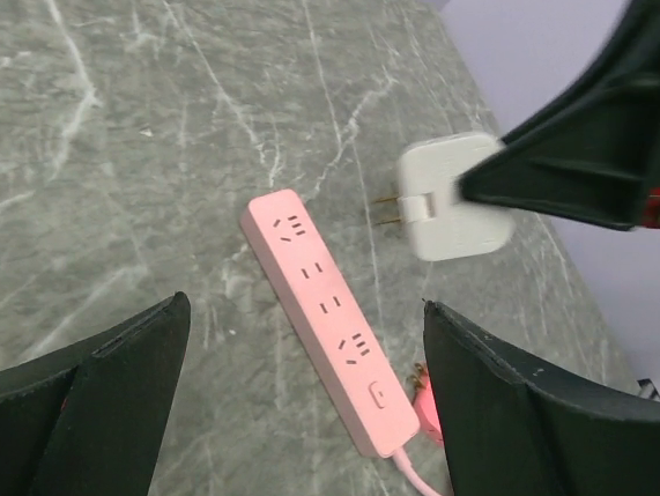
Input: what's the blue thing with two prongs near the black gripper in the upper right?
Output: it's a plug, but it's white rather than blue.
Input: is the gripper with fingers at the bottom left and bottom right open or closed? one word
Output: open
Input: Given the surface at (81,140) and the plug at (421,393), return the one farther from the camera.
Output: The plug at (421,393)
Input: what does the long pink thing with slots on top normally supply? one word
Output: electricity
